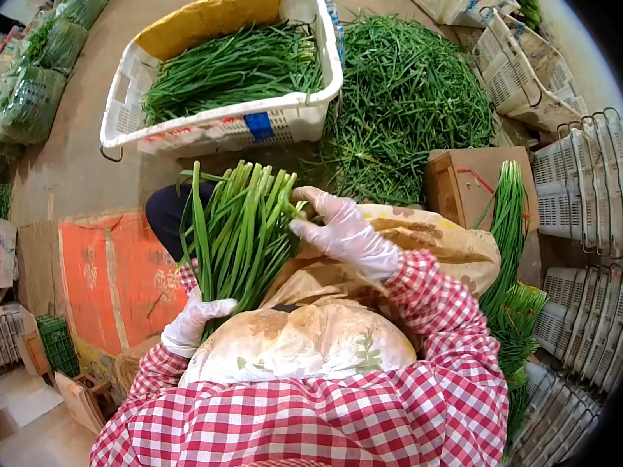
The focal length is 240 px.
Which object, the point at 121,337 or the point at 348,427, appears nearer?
the point at 348,427

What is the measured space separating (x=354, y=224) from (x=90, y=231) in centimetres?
128.5

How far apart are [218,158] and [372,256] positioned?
0.882 meters

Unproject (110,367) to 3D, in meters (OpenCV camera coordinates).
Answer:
(-1.089, 0.763, 0.807)

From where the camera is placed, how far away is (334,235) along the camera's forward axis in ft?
0.879

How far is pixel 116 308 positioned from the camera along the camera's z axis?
810mm

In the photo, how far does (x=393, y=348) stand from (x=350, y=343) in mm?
69

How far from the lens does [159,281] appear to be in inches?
31.42

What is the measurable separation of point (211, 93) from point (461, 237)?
0.757 metres

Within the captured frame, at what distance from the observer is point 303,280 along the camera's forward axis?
324mm

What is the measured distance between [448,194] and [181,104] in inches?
32.68

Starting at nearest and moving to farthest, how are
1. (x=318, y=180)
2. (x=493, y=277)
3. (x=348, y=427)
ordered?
(x=348, y=427) → (x=493, y=277) → (x=318, y=180)

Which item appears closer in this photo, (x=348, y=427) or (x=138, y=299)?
(x=348, y=427)

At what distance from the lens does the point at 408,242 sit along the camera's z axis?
1.222 ft

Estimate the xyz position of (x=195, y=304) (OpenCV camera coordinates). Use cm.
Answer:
(-15.4, 9.6, 28.3)

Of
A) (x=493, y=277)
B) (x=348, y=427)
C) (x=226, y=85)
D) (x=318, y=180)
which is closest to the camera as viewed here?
(x=348, y=427)

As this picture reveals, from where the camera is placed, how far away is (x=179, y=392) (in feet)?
0.485

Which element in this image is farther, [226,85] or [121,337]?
[121,337]

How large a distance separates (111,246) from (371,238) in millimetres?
1124

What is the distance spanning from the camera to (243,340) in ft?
0.705

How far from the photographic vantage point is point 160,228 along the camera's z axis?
0.376 m

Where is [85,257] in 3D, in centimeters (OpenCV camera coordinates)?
(-117.1, 12.3, 82.2)

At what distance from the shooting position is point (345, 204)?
271 mm
